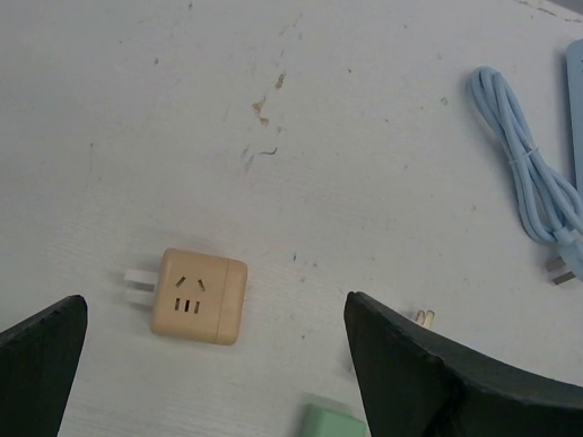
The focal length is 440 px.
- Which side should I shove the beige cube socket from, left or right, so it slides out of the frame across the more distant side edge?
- Left.
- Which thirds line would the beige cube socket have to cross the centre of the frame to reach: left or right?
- Right.
